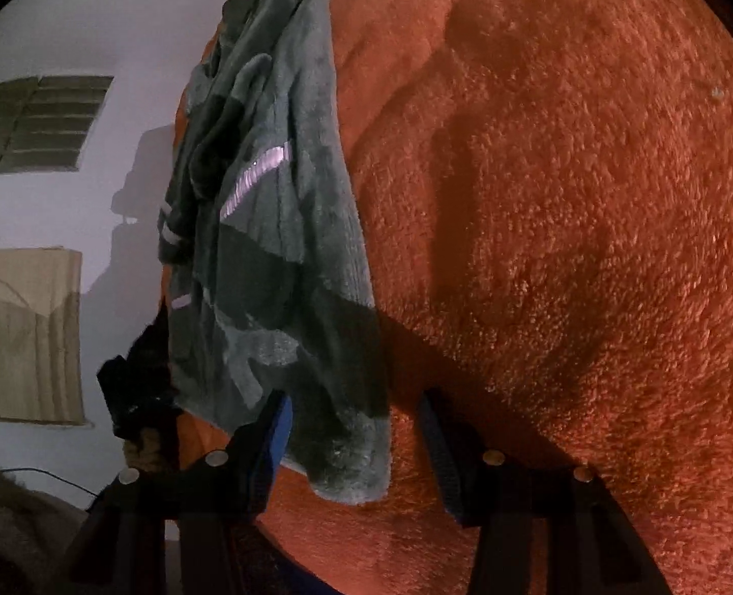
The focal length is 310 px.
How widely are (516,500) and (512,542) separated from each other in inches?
0.52

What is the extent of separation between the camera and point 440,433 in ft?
0.291

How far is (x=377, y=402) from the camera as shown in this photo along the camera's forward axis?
12.5 centimetres

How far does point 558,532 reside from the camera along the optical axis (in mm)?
51

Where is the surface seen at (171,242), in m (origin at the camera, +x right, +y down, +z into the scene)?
(-0.258, -0.077, 0.353)

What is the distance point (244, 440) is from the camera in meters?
0.085

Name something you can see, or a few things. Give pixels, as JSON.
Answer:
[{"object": "white wall", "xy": [102, 34]}, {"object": "orange plush blanket", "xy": [560, 227]}, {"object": "slatted vent", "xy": [31, 125]}]

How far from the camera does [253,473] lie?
0.072 m

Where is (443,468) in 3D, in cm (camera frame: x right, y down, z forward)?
(2.3, 5.0, 8.0)

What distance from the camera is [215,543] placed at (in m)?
0.044

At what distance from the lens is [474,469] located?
0.071 meters

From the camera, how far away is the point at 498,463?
70 millimetres
